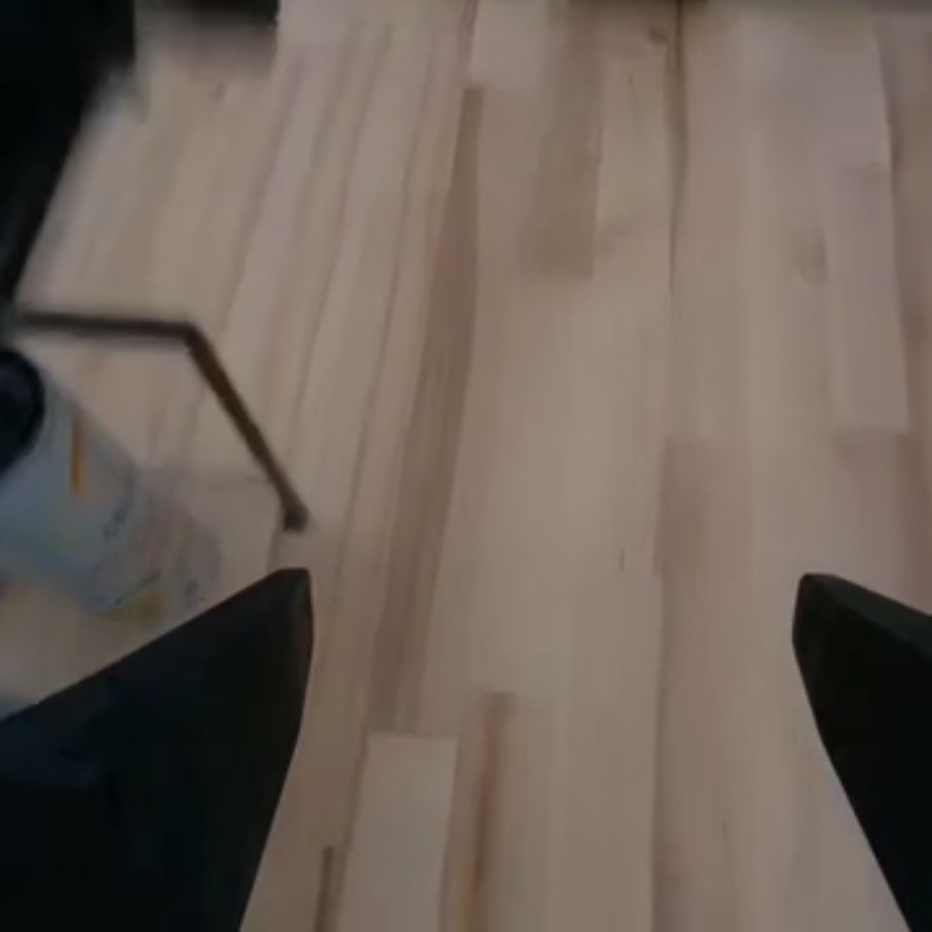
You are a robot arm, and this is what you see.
The gap between the jaw tips and the white-and-yellow cans at column 6, row 454 is about 19.6 cm.
